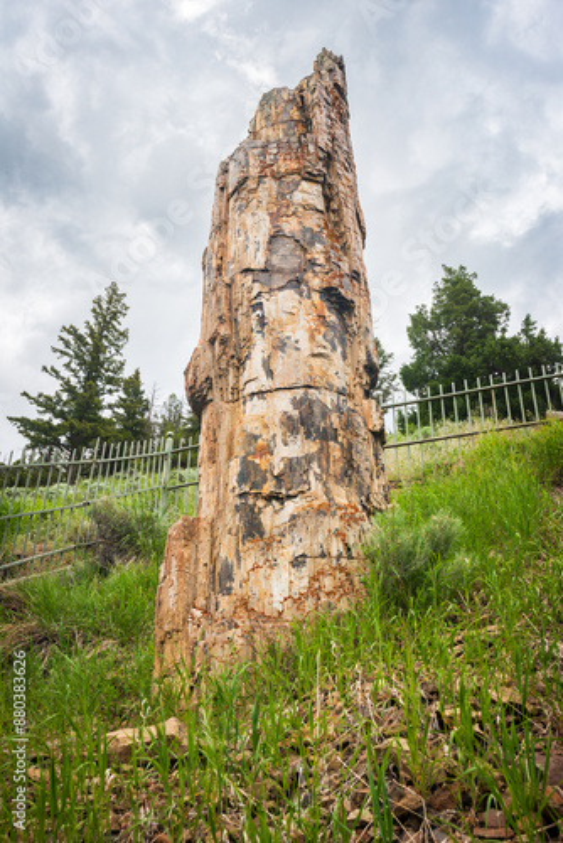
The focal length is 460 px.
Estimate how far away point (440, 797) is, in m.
1.16
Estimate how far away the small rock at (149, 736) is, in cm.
156.0
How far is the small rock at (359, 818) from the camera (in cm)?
118.8
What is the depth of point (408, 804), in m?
1.15
